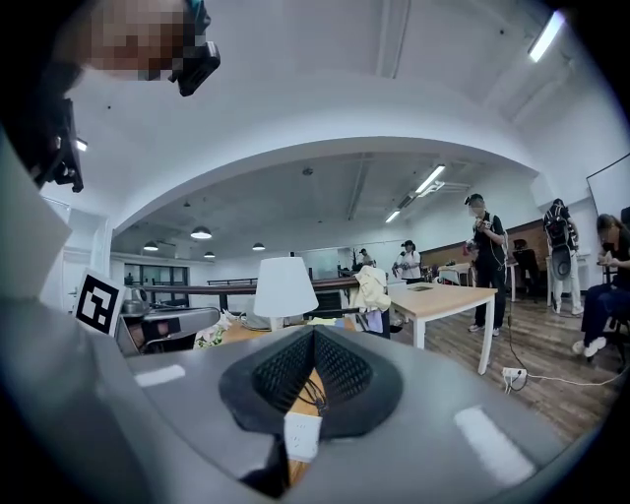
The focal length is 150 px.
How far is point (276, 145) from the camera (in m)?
1.141
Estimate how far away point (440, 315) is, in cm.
73.6
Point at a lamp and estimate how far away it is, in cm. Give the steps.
Pixel: (284, 286)
Endpoints: (280, 257), (287, 316)
Size in the image = √((287 − 280)² + (316 − 257)²) = 59 px
Real size ≈ 16.9 cm
Distance from the camera = focal length × real size ÷ size in the image = 150 × 16.9 ÷ 59 = 43.0 cm
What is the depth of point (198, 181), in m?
1.307
